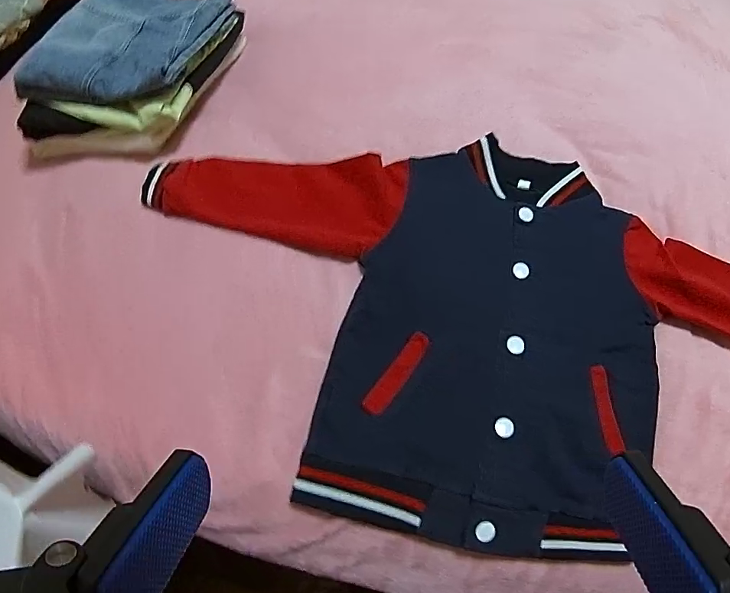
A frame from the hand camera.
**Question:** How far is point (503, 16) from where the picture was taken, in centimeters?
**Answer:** 68.6 cm

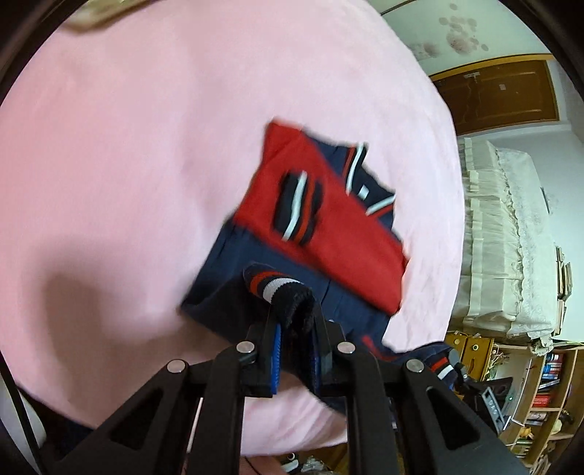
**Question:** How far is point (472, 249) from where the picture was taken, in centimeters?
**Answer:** 98.5 cm

